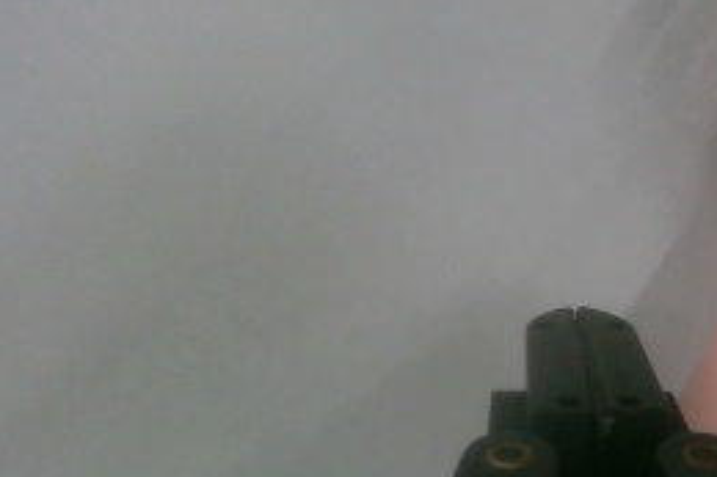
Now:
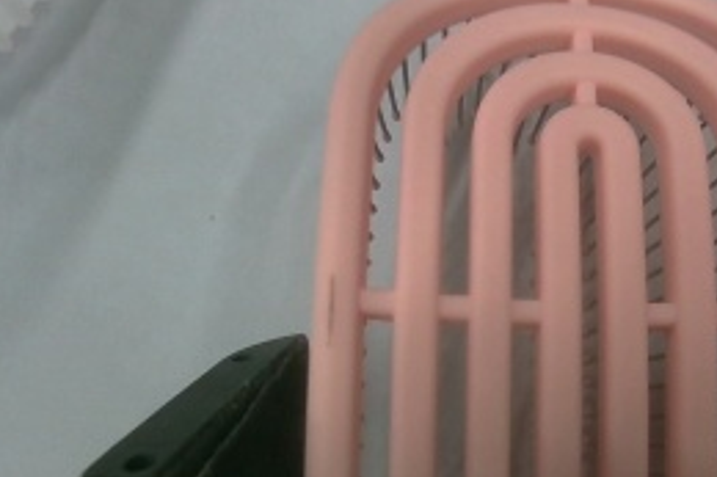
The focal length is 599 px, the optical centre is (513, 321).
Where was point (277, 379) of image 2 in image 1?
on the gripper
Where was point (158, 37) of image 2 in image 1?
out of view
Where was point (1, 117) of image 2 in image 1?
out of view
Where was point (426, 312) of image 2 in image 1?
out of view
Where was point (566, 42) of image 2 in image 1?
out of view
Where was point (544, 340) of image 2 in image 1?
out of view
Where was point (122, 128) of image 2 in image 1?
out of view
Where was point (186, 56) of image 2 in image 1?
out of view
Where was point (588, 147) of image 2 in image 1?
out of view
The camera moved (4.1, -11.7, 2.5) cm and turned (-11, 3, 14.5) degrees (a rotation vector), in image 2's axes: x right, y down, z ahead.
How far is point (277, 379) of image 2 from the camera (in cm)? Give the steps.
Same point in image 1: it moves with the camera, so can't triangulate
Depth by eye ≈ 7.8 cm
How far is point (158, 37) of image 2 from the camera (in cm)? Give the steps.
Same point in image 1: out of view, so can't triangulate
Depth by eye ≈ 11.7 cm
